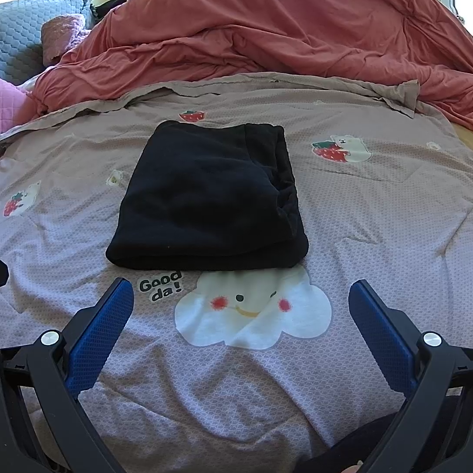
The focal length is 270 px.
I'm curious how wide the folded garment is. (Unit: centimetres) Around 19.5 cm.
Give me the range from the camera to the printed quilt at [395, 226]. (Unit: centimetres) Around 27.8 cm.
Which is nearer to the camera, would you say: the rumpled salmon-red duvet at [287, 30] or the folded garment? The folded garment.
